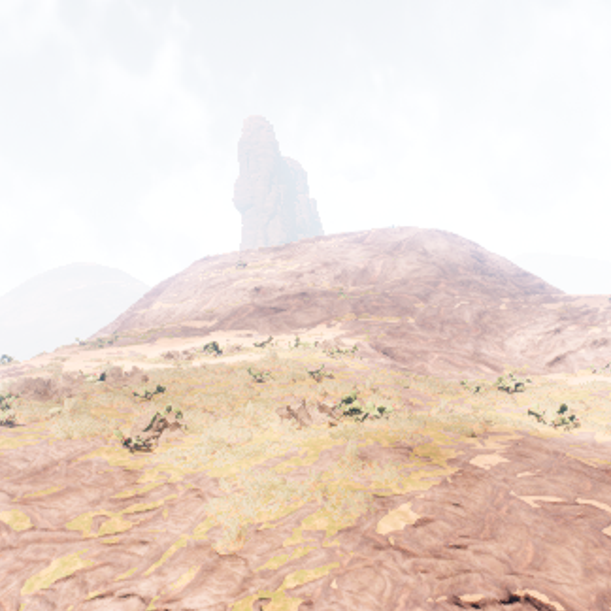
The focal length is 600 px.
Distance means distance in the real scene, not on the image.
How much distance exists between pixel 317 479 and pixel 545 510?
11.6 ft

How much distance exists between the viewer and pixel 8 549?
8.70m

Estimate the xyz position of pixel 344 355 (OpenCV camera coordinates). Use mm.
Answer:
(1491, 1757, 21271)

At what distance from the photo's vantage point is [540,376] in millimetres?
26168

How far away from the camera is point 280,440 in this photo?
11.8 metres

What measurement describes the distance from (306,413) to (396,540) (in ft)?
15.8

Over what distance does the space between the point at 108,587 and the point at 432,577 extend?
3.80m

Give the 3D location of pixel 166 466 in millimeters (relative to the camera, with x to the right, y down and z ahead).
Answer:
(-2168, 2662, 10809)

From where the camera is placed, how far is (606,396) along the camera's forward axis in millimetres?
17703

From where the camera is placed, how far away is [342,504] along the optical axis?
28.8ft

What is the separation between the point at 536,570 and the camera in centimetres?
753

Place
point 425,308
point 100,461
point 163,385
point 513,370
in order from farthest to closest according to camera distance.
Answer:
point 425,308 → point 513,370 → point 163,385 → point 100,461

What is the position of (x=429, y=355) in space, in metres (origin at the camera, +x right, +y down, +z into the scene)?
(6.12, 2.47, 28.86)

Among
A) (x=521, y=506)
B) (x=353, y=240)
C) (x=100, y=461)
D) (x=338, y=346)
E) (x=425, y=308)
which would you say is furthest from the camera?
(x=353, y=240)

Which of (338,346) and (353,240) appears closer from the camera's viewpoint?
(338,346)

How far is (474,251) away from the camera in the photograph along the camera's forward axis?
159 feet

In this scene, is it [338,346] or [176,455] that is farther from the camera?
[338,346]

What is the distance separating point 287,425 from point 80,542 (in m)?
4.50

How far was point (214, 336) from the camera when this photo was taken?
104 ft

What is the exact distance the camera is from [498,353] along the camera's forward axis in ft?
98.4

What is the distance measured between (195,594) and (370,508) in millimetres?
2482

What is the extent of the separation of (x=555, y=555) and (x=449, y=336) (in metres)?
23.8

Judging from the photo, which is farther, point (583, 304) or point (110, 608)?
point (583, 304)
